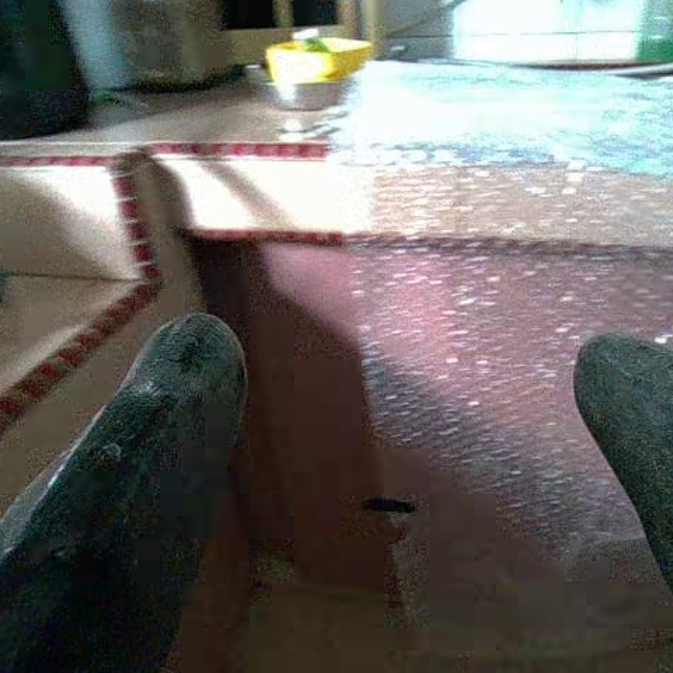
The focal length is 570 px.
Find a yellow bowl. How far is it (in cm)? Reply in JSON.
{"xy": [292, 63], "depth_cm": 57.0}
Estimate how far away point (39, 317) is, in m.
0.449
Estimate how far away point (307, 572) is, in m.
0.862
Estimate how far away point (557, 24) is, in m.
0.861
